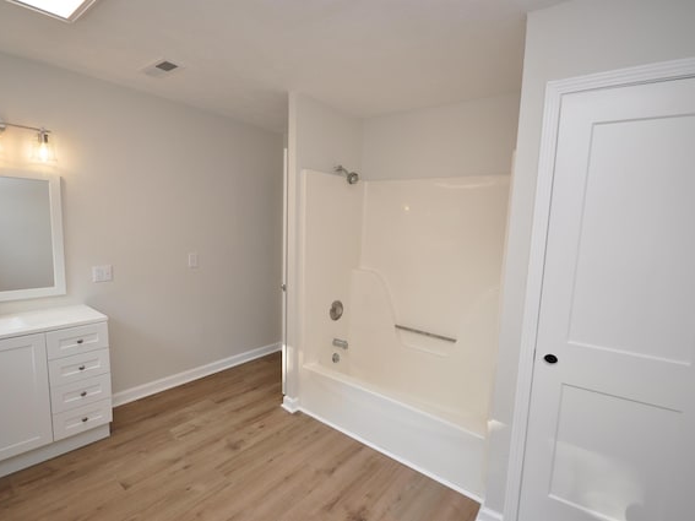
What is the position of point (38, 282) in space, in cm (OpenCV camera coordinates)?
(-206, 15, 219)

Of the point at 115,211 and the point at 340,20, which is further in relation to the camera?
the point at 115,211

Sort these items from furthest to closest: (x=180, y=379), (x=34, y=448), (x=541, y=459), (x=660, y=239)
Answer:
(x=180, y=379), (x=34, y=448), (x=541, y=459), (x=660, y=239)

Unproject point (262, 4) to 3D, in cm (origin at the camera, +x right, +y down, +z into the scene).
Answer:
(-38, -113, 147)

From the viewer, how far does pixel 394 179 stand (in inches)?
120

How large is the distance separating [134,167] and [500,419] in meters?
2.99

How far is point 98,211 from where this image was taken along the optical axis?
2420mm

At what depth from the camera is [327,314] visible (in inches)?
113

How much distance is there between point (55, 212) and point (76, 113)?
0.70 meters

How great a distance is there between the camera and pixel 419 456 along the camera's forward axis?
205cm

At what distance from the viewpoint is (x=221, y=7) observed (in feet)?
4.92

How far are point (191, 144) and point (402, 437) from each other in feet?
9.32

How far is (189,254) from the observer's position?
2966 mm

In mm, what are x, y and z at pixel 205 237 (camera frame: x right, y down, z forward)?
(-1319, -216, 3071)

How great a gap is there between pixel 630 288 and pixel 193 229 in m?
3.02

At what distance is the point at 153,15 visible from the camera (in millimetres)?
1563

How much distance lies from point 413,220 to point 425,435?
1.66 metres

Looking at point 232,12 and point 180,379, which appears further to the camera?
point 180,379

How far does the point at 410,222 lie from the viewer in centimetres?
292

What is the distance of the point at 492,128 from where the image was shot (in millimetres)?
2515

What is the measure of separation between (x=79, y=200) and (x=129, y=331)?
1055 mm

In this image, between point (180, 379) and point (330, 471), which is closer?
point (330, 471)

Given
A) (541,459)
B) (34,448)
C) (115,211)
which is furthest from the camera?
(115,211)
